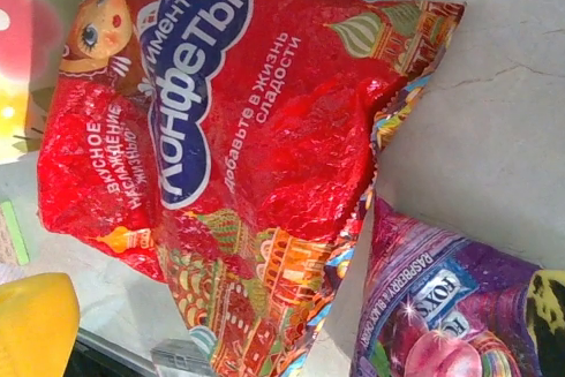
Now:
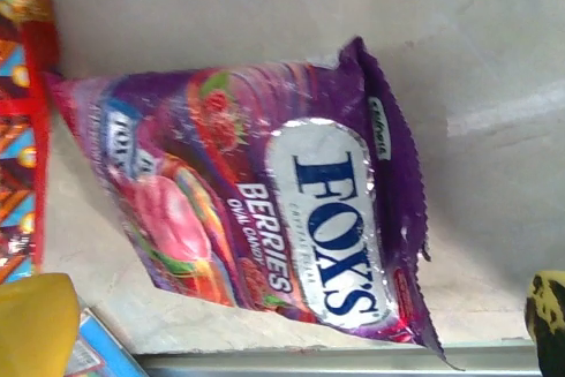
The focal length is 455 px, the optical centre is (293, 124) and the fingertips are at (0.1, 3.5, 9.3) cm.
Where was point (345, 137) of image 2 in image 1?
out of view
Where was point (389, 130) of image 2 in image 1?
out of view
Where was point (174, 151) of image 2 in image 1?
[499, 334]
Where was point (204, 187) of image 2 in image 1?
[513, 376]
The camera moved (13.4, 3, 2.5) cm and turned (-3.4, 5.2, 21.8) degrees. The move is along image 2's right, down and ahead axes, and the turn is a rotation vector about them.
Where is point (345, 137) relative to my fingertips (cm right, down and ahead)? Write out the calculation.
Same point in image 1: out of view, so can't triangulate
Depth by eye ≈ 14.2 cm
Right of the camera = (x - centre x) · depth / focal length = (345 - 293) · 14.2 / 455 = 1.6 cm
Down from the camera = (y - centre y) · depth / focal length = (137 - 124) · 14.2 / 455 = 0.4 cm
From the fingertips = (right, down, depth) - fingertips = (1.6, 0.4, 14.2) - (0.1, 3.5, 9.3) = (1.5, -3.1, 4.9) cm
Would closing now pinch that exact spot? no
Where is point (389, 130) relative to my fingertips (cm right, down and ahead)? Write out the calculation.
Same point in image 1: out of view, so can't triangulate
Depth by eye ≈ 14.2 cm
Right of the camera = (x - centre x) · depth / focal length = (389 - 293) · 14.2 / 455 = 3.0 cm
Down from the camera = (y - centre y) · depth / focal length = (130 - 124) · 14.2 / 455 = 0.2 cm
From the fingertips = (right, down, depth) - fingertips = (3.0, 0.2, 14.2) - (0.1, 3.5, 9.3) = (2.9, -3.3, 4.9) cm
Would closing now pinch that exact spot? no
